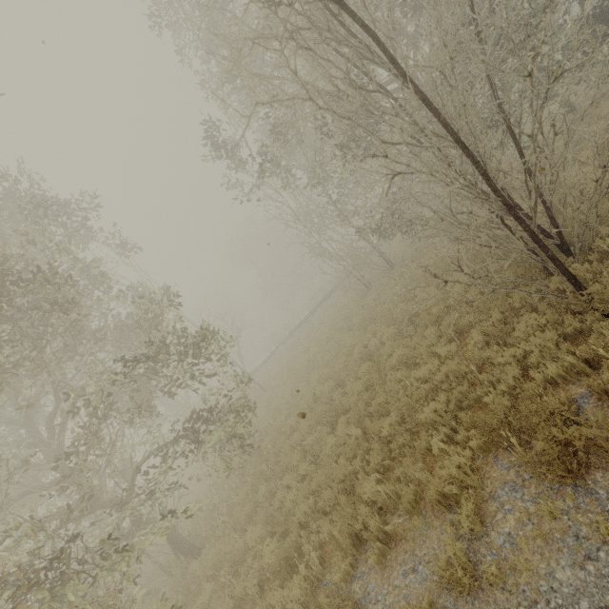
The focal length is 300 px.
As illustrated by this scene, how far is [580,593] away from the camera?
2.95 metres

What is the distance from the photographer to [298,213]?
52.6 feet

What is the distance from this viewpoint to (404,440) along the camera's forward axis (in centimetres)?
673

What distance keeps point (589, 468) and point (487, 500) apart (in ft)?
4.35

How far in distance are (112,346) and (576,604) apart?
1242cm

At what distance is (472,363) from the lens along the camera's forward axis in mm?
6719

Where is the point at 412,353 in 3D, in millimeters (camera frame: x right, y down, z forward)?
(3079, 1397, 8680)

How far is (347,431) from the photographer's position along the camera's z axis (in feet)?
26.1

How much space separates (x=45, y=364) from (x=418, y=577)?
9.95 meters

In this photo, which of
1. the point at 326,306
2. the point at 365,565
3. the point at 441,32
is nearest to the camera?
the point at 441,32

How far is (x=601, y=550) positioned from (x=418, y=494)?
242 cm

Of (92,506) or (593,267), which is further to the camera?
(92,506)

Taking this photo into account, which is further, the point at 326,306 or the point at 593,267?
the point at 326,306

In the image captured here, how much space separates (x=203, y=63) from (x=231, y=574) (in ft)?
62.4

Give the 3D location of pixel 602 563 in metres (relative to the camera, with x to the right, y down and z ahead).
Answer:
(2.92, 2.54, 2.98)

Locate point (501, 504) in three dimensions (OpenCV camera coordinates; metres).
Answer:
(2.66, 2.70, 4.10)

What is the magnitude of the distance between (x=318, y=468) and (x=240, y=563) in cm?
310

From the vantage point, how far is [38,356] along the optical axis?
7.75 meters

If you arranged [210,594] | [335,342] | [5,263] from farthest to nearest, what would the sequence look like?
[335,342], [210,594], [5,263]

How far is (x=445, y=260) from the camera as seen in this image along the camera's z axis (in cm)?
1177

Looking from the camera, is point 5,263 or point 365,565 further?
point 5,263

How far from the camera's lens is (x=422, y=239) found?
17.6 metres

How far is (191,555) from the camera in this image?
34.2 ft
